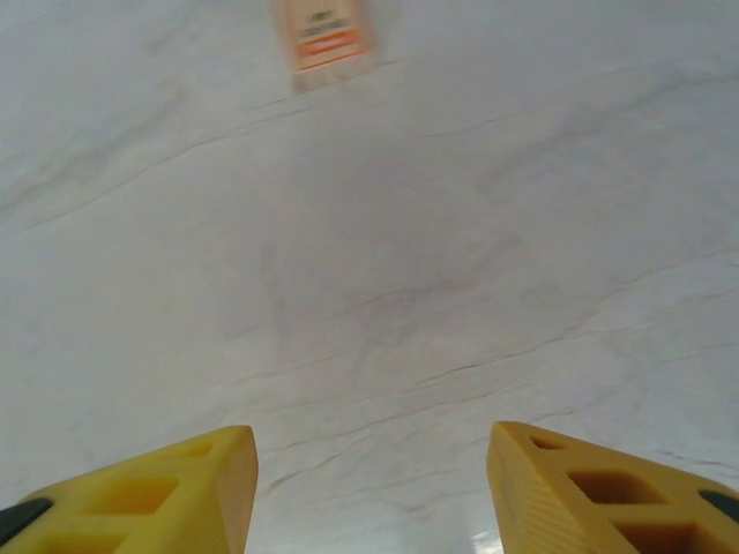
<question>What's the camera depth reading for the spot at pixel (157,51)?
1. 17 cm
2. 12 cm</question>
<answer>1</answer>
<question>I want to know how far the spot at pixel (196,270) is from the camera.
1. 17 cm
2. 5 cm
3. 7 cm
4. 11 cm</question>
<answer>1</answer>
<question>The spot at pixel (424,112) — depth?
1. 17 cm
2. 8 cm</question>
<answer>1</answer>
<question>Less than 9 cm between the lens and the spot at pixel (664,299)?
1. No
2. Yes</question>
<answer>1</answer>
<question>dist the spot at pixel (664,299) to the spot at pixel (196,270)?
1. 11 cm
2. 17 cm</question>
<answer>2</answer>
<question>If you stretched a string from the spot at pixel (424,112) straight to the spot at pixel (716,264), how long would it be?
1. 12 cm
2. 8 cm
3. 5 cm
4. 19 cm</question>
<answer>1</answer>
